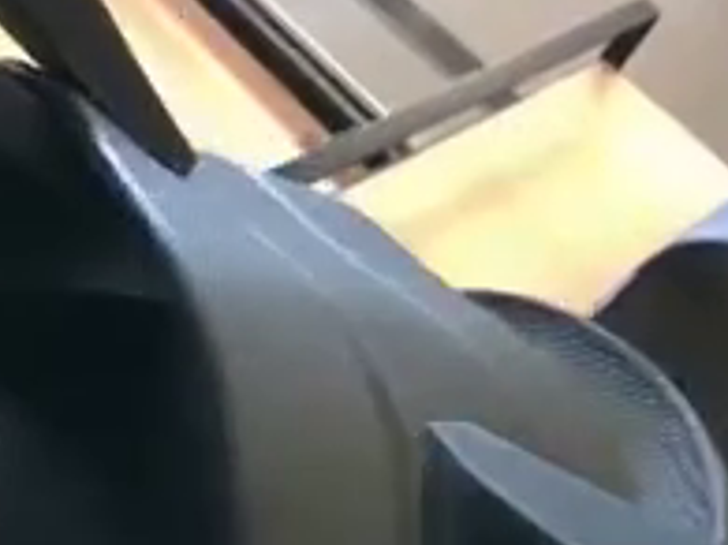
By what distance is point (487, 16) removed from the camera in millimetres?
2262

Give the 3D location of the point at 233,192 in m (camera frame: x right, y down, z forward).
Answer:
(-0.019, -0.012, 0.175)

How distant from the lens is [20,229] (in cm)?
17.9

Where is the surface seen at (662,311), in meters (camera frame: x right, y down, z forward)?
(0.092, 0.012, 0.412)

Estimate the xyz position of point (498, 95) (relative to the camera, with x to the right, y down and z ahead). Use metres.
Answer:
(0.050, -0.070, 0.500)

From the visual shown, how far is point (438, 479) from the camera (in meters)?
0.104

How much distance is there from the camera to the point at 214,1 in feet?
2.312

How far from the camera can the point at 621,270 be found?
0.464m

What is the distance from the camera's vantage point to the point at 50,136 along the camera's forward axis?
171 mm

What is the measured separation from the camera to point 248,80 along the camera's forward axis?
0.681m

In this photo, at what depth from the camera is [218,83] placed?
0.671 m

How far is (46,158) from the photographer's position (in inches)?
6.80
